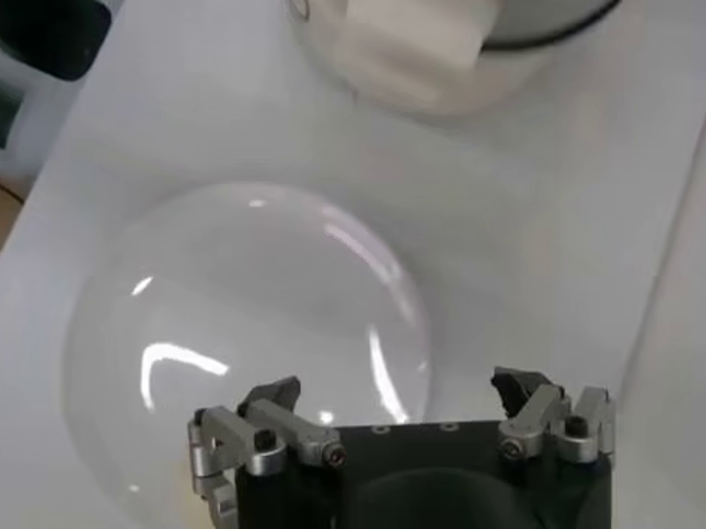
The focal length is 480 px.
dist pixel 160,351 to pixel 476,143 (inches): 14.3
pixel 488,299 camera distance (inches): 18.5
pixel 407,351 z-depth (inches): 17.4
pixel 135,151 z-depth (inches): 17.2
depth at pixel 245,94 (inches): 17.9
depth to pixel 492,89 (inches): 17.7
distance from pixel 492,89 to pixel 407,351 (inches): 10.3
